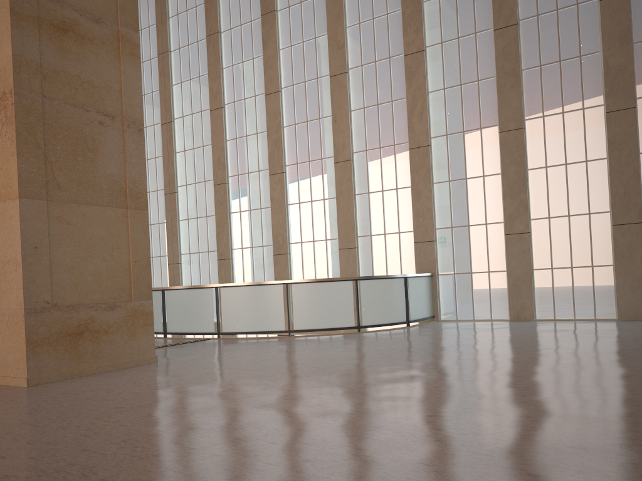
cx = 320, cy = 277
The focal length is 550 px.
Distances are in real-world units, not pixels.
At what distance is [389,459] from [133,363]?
862cm

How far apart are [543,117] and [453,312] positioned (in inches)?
285

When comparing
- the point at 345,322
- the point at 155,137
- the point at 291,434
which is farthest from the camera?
the point at 155,137

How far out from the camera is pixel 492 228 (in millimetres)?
19266

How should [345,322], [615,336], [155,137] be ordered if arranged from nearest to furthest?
[615,336]
[345,322]
[155,137]

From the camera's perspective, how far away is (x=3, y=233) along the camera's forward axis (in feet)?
34.8

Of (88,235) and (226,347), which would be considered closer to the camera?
(88,235)

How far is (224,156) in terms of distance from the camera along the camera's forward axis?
25.6 metres

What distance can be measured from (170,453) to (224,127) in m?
22.0

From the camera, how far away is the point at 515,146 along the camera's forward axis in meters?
18.7

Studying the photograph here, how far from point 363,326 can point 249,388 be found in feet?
29.1

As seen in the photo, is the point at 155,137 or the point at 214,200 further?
the point at 155,137

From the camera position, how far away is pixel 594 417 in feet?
20.2

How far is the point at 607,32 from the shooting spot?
17135mm

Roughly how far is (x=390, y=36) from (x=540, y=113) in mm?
6578

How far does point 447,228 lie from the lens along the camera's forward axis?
2008 centimetres

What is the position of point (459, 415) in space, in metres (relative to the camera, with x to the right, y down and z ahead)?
(1.64, 1.64, 6.54)

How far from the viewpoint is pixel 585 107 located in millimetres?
17637

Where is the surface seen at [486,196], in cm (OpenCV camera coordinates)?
(578, -279, 1934)

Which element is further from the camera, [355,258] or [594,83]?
[355,258]

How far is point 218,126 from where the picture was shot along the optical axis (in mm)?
25709

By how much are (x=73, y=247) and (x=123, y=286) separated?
4.69ft

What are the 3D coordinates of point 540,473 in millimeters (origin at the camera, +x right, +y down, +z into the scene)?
(1795, 1610, 4545)
